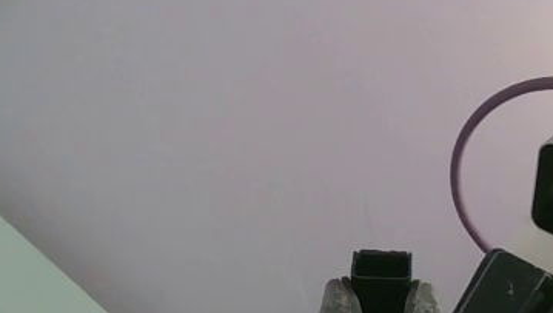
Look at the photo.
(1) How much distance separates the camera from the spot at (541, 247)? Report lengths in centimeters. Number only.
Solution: 23.5
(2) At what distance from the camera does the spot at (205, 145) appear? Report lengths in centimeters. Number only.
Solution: 88.2
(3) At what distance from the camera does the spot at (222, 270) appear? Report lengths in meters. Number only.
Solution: 0.867
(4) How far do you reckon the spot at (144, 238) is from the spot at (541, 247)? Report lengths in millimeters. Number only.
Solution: 712
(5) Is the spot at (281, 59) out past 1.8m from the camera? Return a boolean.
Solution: False
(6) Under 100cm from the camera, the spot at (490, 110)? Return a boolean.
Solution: True
